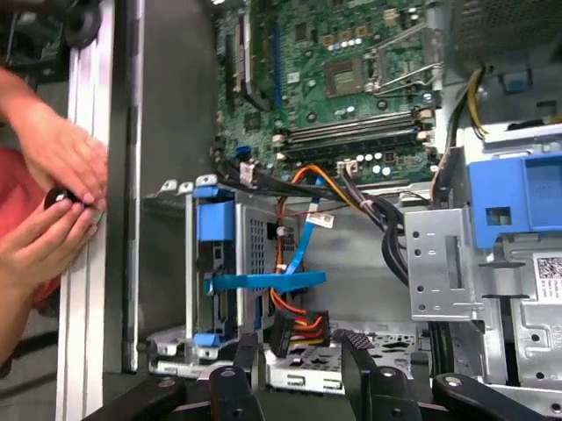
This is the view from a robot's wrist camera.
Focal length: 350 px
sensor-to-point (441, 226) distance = 0.19 metres
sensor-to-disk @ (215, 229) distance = 0.25 metres
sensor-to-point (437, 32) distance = 0.32 metres
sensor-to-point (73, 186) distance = 0.48 metres
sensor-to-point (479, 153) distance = 0.19 metres
